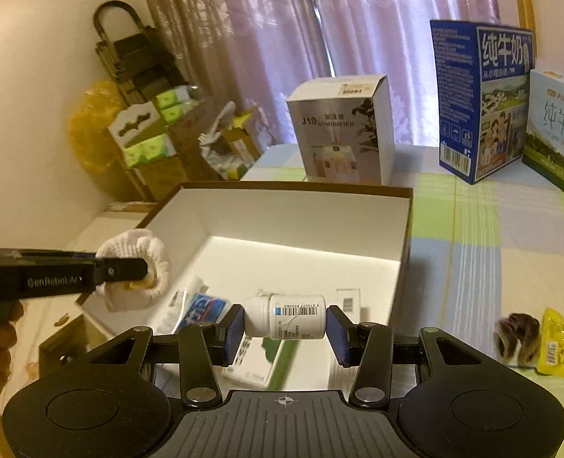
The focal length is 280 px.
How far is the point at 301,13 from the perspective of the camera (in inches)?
43.48

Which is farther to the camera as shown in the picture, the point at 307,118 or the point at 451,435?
the point at 307,118

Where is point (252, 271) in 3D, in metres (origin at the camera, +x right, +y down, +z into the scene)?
(-0.043, 0.061, 0.409)

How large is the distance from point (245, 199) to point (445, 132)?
36.4cm

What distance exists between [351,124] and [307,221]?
15.4 centimetres

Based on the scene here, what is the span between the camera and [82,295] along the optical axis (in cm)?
29.5

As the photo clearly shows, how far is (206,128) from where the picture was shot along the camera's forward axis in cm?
123.4

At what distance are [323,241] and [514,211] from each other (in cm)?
32.2

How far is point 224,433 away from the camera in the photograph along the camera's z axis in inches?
1.73

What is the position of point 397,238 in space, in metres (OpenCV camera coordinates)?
(0.138, 0.010, 0.324)

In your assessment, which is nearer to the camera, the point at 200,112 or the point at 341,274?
the point at 341,274

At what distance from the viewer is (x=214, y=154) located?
3.691ft

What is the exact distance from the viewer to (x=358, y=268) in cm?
36.3

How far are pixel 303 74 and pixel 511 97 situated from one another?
3.992ft

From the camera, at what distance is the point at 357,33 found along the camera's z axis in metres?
1.104

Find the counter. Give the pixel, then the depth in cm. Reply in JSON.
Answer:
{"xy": [516, 246], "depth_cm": 30.6}

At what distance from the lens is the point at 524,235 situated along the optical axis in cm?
31.2

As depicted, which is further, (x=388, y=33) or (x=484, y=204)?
(x=388, y=33)
